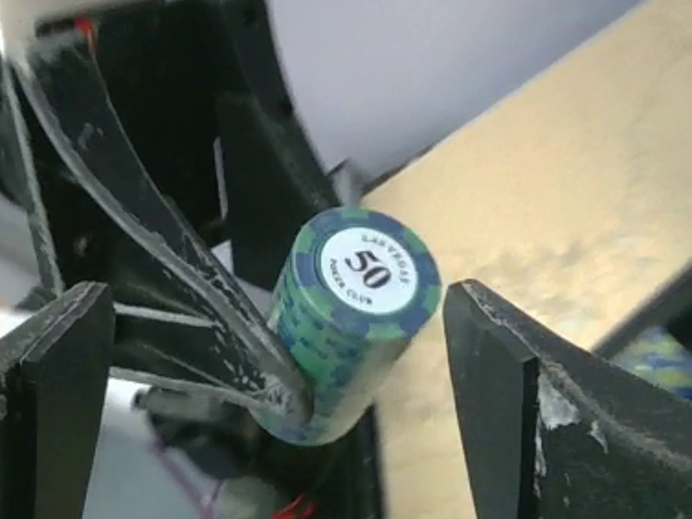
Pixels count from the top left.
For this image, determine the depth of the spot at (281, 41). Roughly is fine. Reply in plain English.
The estimated depth of the spot at (281, 41) from the camera is 26 in.
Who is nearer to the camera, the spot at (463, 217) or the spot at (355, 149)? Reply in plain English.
Comparing how far the spot at (463, 217) and the spot at (355, 149) are from the camera, the nearer is the spot at (463, 217).
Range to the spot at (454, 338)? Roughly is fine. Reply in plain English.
Along the camera's viewing axis, the spot at (454, 338) is 6 in out.
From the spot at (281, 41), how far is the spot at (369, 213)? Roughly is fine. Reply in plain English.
The vector from the spot at (281, 41) to the spot at (369, 213) has a length of 19 in.
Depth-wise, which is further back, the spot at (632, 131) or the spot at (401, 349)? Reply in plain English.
Between the spot at (632, 131) and the spot at (401, 349), the one lying at greater depth is the spot at (632, 131).
